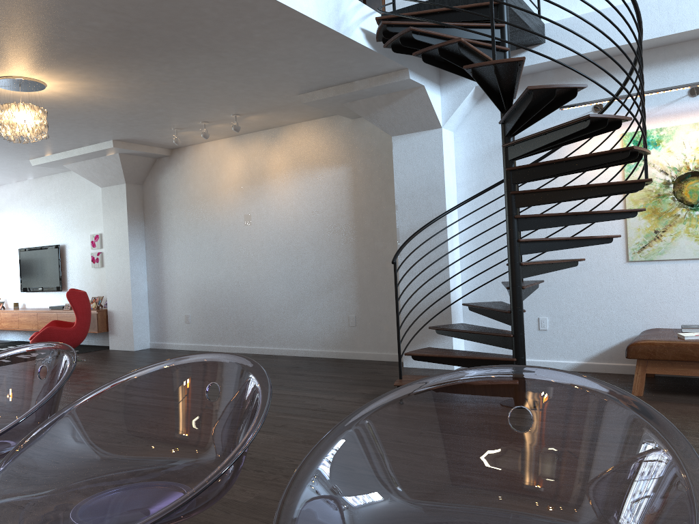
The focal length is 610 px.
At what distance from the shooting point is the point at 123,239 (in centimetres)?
923

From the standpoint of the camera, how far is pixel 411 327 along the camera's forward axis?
6.59 meters

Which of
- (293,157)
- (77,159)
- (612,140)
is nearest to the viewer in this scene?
(612,140)

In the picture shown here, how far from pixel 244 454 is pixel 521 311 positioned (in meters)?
4.02

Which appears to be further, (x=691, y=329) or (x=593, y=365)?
(x=593, y=365)

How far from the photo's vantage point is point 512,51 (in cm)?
591

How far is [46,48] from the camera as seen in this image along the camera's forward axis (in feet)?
15.6

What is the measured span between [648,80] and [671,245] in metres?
1.52

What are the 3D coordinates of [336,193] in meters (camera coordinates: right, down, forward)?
(-0.16, -0.84, 7.44)

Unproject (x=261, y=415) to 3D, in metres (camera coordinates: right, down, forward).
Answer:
(-0.15, 0.26, 1.02)

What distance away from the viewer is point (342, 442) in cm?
93

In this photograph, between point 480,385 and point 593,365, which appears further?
point 593,365

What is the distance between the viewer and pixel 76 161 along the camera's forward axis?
358 inches

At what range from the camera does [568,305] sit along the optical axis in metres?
5.99

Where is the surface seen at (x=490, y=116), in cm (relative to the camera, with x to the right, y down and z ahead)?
(148, -153, 636)

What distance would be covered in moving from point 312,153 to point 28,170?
553cm

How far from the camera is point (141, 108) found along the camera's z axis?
6649 mm

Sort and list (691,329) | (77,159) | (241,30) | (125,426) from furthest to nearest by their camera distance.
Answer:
(77,159) → (691,329) → (241,30) → (125,426)

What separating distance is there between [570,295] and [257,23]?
3.85m

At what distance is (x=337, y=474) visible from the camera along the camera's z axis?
900 mm

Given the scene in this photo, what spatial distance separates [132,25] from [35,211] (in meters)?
7.88

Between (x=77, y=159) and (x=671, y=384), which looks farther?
(x=77, y=159)

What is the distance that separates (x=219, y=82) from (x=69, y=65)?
4.39 feet
